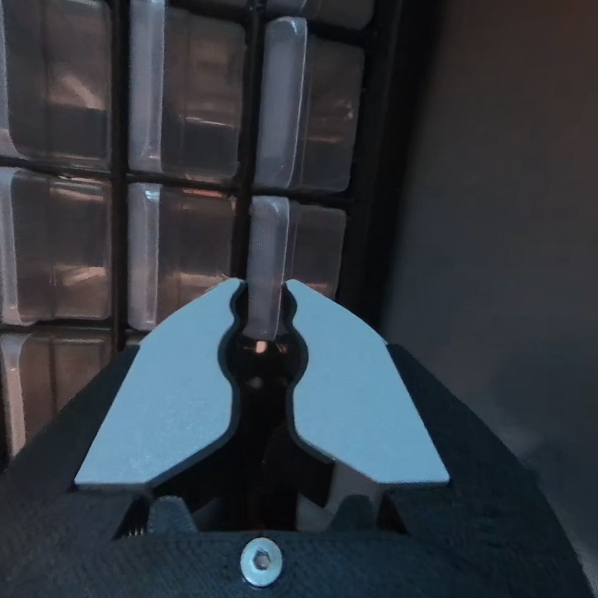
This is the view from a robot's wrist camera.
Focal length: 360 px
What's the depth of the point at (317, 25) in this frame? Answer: Roughly 13.7cm
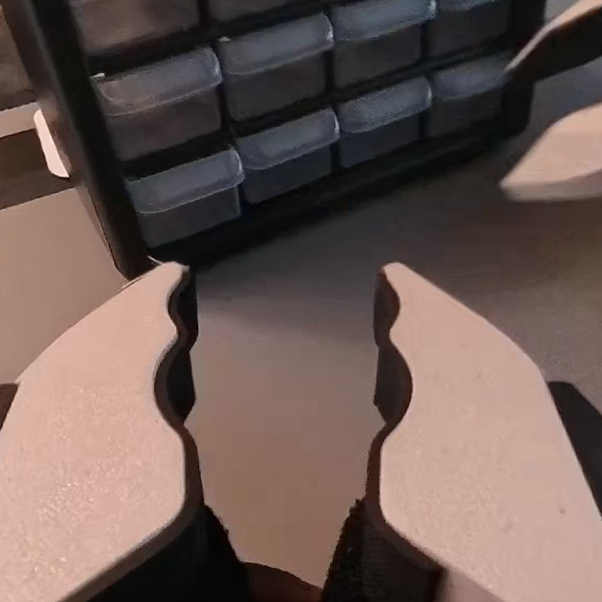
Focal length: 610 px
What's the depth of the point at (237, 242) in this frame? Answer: Roughly 32.7cm
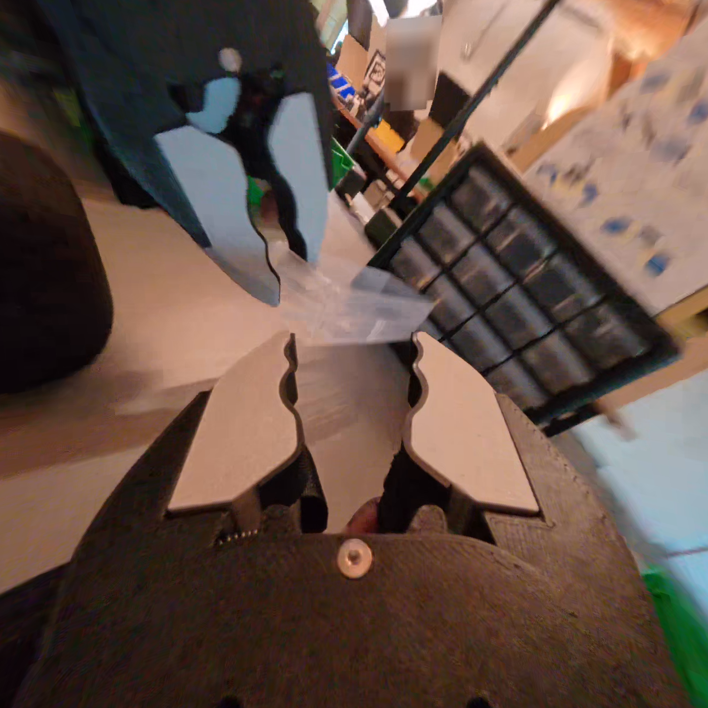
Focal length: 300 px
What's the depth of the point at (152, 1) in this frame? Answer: Roughly 8.4cm
